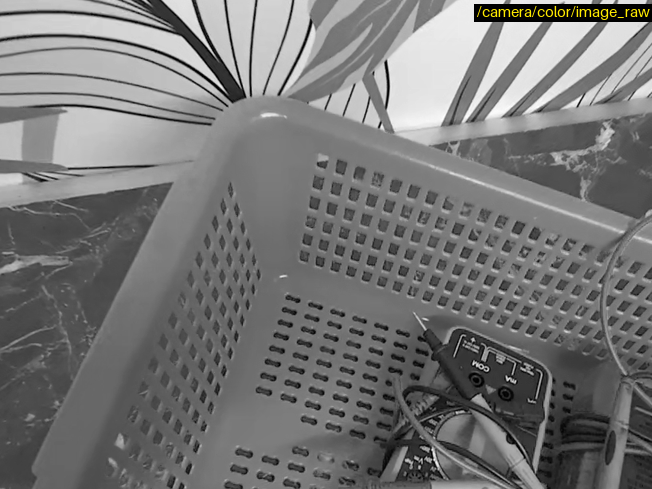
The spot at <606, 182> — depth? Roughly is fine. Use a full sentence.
The distance between the lens and the spot at <606, 182> is 47 cm.

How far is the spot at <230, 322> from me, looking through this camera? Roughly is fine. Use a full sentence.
The image puts the spot at <230, 322> at a depth of 31 cm.

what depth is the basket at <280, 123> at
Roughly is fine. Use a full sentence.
Along the camera's viewing axis, the basket at <280, 123> is 30 cm out.

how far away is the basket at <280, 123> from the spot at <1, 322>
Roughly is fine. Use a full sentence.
The Euclidean distance from the spot at <1, 322> to the basket at <280, 123> measures 19 cm.

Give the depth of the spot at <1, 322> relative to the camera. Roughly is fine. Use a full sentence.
The spot at <1, 322> appears at a camera distance of 33 cm.

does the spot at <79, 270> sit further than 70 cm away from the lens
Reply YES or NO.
NO

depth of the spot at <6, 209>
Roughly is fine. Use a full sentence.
The image puts the spot at <6, 209> at a depth of 37 cm.

